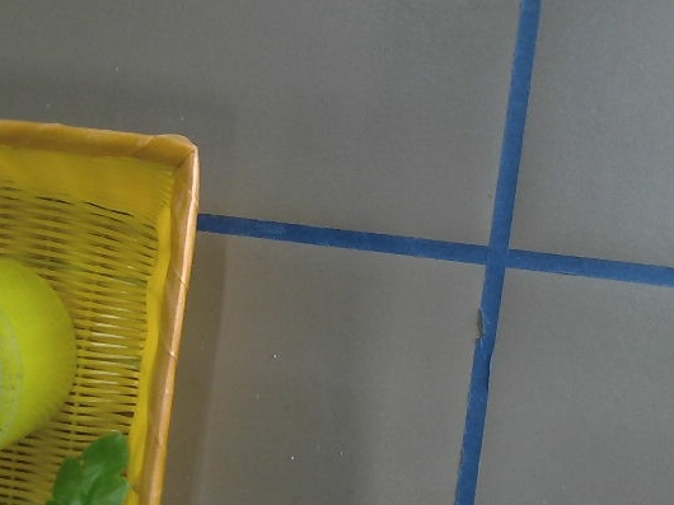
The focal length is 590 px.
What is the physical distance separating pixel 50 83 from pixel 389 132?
19.6cm

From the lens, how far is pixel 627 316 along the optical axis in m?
0.304

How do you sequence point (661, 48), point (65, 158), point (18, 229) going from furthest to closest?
point (18, 229) > point (661, 48) > point (65, 158)

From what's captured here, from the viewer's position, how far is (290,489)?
0.324 meters

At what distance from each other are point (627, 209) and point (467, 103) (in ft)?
0.327

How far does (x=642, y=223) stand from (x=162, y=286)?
245mm

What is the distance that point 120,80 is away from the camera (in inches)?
13.19

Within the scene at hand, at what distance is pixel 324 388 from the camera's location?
322 mm

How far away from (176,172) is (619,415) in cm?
25.6

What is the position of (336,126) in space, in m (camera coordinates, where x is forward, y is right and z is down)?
(0.321, 0.000, -0.068)

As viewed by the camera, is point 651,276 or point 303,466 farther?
point 303,466

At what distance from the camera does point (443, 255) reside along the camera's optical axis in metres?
0.315

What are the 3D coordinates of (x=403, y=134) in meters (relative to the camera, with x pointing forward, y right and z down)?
(0.317, 0.036, -0.063)

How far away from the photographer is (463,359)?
1.029ft

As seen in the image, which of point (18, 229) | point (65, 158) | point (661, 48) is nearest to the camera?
point (65, 158)

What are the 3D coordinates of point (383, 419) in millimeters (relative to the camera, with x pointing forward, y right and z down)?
(319, 25, 91)

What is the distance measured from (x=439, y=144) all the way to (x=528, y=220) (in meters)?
0.062

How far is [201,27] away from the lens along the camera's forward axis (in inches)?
12.97

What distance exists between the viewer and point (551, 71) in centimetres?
30.8

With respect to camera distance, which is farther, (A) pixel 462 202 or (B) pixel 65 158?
(A) pixel 462 202

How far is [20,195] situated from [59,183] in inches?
1.42

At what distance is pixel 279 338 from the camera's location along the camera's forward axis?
32.4 centimetres

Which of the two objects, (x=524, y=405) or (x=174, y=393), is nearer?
(x=524, y=405)
